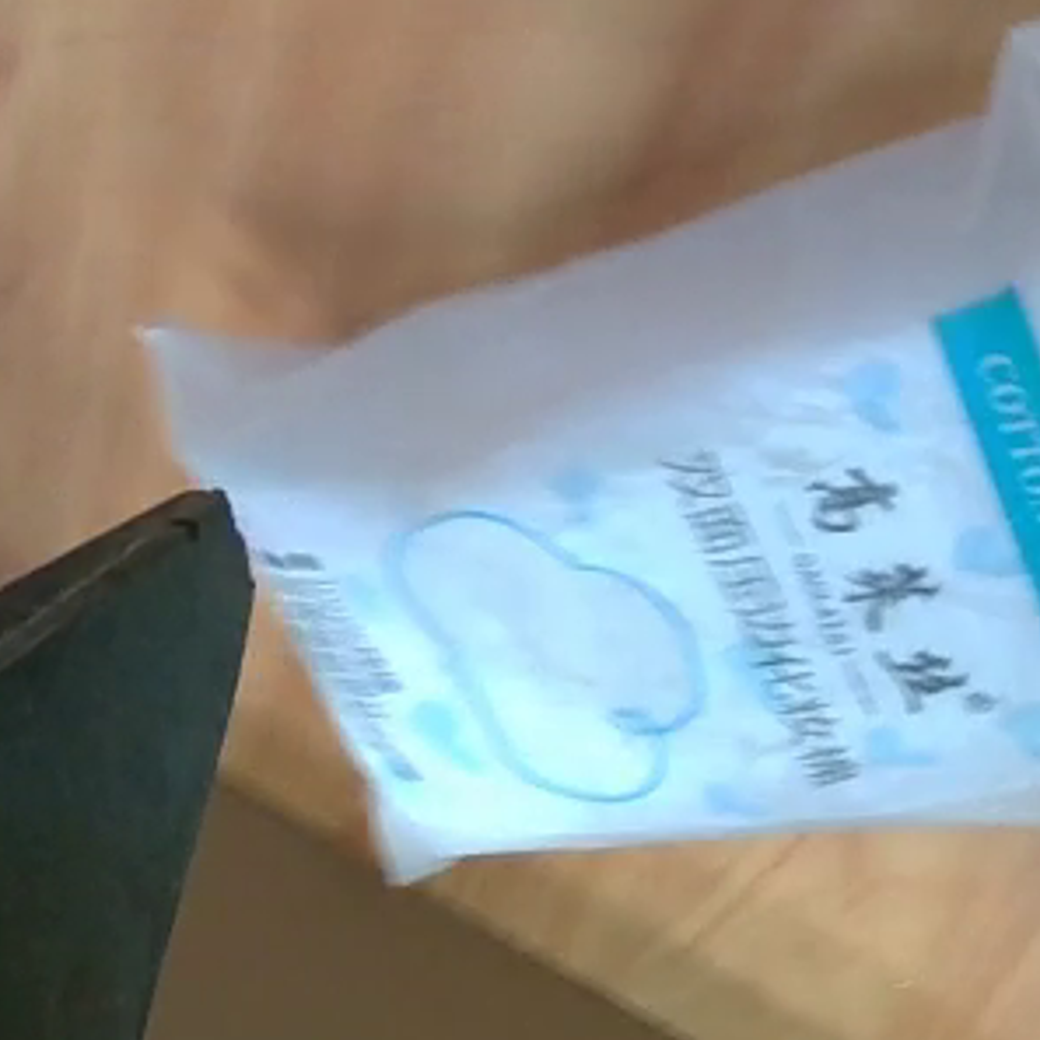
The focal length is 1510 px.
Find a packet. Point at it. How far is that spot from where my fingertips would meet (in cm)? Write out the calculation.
Where the fingertips would meet: at (628, 537), depth ~ 14.9 cm
Packet: at (688, 505), depth ~ 18.6 cm
Forward = object depth - fingertip depth = 18.6 - 14.9 = 3.7 cm
Right of the fingertips ~ 0.6 cm
Down from the fingertips ~ 0.1 cm
Distance = sqrt(forward**2 + right**2 + down**2) = sqrt(3.7**2 + 0.6**2 + 0.1**2) = 3.7 cm
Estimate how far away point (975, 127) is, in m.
0.176
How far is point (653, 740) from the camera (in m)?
0.204
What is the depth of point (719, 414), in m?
0.180
